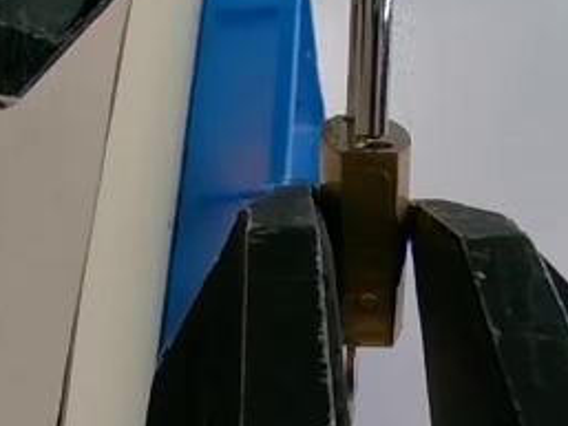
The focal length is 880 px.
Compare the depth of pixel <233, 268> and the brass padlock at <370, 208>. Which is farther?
The brass padlock at <370, 208> sits farther back.
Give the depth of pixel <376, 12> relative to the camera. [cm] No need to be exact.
Estimated at 10 centimetres.
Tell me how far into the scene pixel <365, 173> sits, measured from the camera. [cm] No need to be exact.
I'd say 10 centimetres.
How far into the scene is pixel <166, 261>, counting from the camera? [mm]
Looks like 451 millimetres.
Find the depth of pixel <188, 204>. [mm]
Somewhere near 461 millimetres.
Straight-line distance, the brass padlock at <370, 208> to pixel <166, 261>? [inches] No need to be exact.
Roughly 14 inches.
